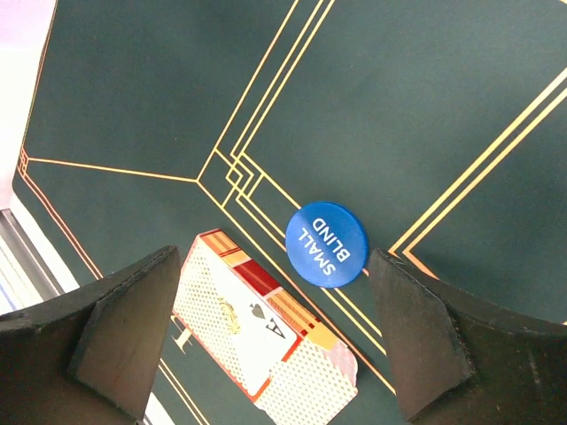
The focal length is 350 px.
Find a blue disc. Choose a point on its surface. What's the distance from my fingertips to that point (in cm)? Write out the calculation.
Where the fingertips would meet: at (274, 255), depth: about 14.9 cm
Blue disc: at (325, 236), depth: about 19.2 cm
Ahead = object depth - fingertip depth = 19.2 - 14.9 = 4.3 cm
Right of the fingertips: about 2.7 cm
Down from the fingertips: about -0.5 cm
Distance = sqrt(ahead^2 + right^2 + down^2) = sqrt(4.3^2 + 2.7^2 + (-0.5)^2) = 5.1 cm
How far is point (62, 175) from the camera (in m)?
0.330
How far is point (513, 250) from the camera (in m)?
0.150
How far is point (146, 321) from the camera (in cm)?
11.1
